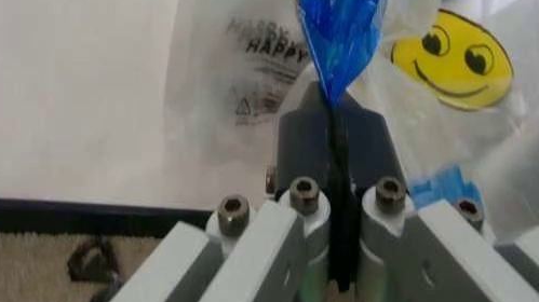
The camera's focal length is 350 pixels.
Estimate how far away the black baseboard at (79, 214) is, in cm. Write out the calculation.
True size ≈ 3.8 cm
Endpoints: (79, 233), (80, 204)
Size in pixels = √((80 - 79)² + (233 - 204)²) = 29 px
Distance from the camera = focal length · true size / size in pixels = 350 · 3.8 / 29 = 45.9 cm
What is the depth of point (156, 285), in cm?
6.8
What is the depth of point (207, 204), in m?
0.54
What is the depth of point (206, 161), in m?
0.40
